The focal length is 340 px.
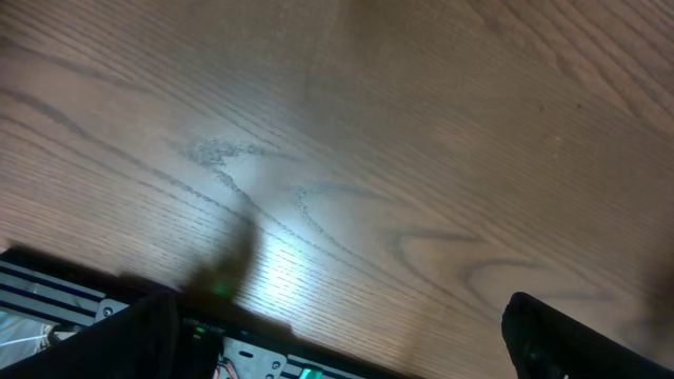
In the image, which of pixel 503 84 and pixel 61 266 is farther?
pixel 61 266

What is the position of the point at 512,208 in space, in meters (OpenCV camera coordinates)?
(0.186, 0.020, 0.367)

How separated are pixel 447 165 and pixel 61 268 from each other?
0.412m

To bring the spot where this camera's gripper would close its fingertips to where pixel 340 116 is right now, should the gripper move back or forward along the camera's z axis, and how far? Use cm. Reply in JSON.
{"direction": "forward", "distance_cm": 22.7}

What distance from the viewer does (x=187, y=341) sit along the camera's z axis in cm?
35.2

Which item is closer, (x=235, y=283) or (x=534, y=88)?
(x=534, y=88)

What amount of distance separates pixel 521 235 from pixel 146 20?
42.4cm

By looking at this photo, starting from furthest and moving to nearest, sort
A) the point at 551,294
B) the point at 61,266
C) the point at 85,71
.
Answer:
the point at 551,294, the point at 61,266, the point at 85,71

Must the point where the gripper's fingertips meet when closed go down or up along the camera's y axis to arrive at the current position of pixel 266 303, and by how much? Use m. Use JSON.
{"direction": "down", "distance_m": 0.095}

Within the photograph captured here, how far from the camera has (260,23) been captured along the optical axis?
0.958 feet

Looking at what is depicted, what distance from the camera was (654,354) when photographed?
0.451 m

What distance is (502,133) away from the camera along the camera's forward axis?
33.9 centimetres

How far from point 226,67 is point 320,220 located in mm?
170

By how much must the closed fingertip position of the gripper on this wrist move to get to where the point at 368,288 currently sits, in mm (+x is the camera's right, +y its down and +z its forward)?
(33, 79, 293)

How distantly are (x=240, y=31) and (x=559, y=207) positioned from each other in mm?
370

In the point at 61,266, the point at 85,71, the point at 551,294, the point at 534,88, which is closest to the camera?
the point at 85,71

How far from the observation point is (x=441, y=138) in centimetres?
33.6

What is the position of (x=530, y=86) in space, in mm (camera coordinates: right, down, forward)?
(183, -99, 325)

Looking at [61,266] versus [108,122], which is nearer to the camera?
[108,122]

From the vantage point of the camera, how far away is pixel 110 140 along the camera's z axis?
31.5 centimetres

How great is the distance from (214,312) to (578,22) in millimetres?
469

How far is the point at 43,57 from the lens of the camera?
28.9 cm

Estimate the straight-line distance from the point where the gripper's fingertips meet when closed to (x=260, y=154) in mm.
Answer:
255

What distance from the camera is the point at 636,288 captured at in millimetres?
415

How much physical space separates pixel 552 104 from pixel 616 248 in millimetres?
200

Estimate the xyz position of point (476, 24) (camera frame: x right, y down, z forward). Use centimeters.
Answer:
(12.3, -14.8, 30.4)

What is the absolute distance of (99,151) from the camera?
318 mm
